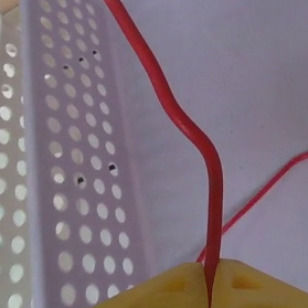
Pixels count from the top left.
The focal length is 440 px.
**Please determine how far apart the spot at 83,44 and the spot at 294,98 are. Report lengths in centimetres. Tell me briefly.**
Measured point to point, the spot at 83,44 and the spot at 294,98 are 14.5 centimetres apart.

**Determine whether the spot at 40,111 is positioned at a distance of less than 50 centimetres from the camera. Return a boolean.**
true

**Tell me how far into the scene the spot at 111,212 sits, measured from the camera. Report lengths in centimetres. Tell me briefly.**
The spot at 111,212 appears at a camera distance of 25.0 centimetres.

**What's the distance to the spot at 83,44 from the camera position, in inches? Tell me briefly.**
From the lens, the spot at 83,44 is about 11.7 inches away.

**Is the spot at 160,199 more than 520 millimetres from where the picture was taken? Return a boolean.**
false

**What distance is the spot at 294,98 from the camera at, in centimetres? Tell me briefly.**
The spot at 294,98 lies at roughly 23.7 centimetres from the camera.

